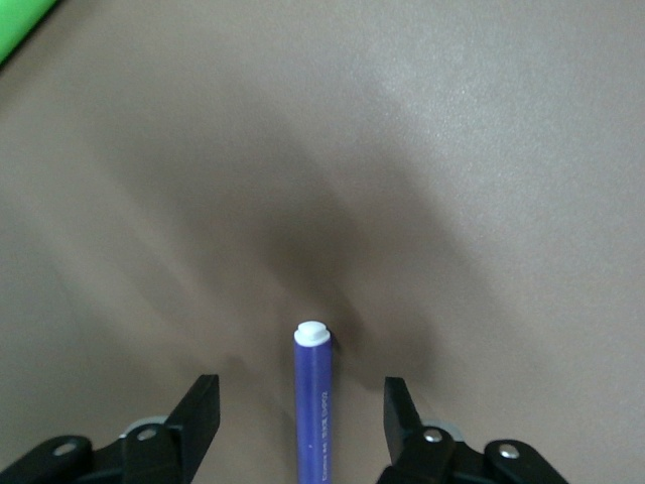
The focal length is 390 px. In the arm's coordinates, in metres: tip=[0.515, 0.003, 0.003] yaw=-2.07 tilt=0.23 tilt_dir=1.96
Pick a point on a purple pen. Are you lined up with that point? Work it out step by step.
Purple pen: at (312, 338)
Going straight down, the gripper lands at: (301, 393)
Gap right in the image ≈ 0.005 m
Gap up in the image ≈ 0.024 m
Image right, in the arm's axes = (cos(yaw), sin(yaw)) = (cos(-2.07), sin(-2.07)) = (-0.479, -0.878)
Image up, in the arm's axes = (-sin(yaw), cos(yaw)) = (0.878, -0.479)
Move = gap right * image right + gap up * image up = 0.005 * (-0.479, -0.878) + 0.024 * (0.878, -0.479) = (0.019, -0.016) m
Target = tip + move = (0.515, 0.003) + (0.019, -0.016) = (0.534, -0.013) m
Length of the move = sqrt(0.019^2 + (-0.016)^2) = 0.025 m
Lined up (within 0.02 m)? 0.025 >= 0.02, so no
